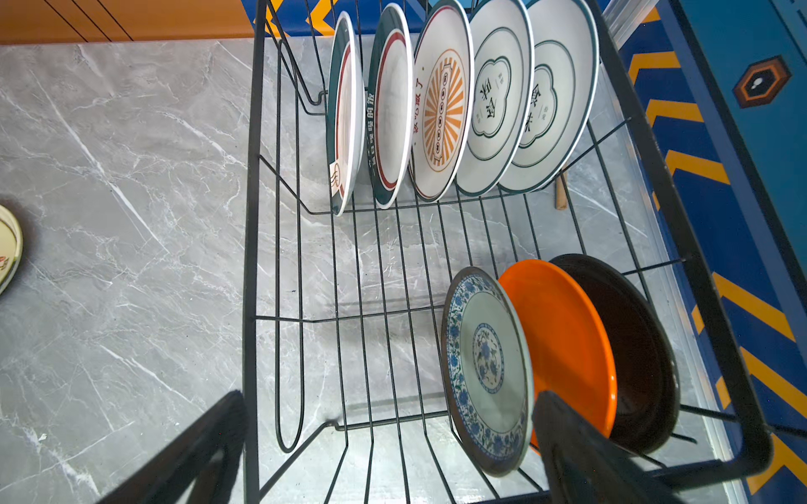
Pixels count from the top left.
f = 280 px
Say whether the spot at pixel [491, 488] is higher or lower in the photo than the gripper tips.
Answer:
lower
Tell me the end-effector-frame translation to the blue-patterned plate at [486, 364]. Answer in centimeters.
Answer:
right: 8.5 cm, down: 11.8 cm, forward: 12.0 cm
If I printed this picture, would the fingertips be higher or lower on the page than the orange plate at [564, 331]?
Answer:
lower
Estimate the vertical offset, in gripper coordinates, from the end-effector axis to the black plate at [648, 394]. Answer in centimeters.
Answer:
down: 8.6 cm
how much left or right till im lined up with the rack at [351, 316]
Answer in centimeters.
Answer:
left: 4.7 cm
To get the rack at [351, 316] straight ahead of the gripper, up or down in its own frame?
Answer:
down
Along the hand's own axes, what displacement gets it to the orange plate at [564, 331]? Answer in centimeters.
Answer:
right: 14.3 cm, down: 7.7 cm, forward: 11.4 cm
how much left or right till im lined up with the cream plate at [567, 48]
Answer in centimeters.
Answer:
right: 16.1 cm
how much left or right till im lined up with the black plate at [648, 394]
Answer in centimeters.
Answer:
right: 17.6 cm
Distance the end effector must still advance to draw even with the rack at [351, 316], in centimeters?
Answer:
19.9 cm
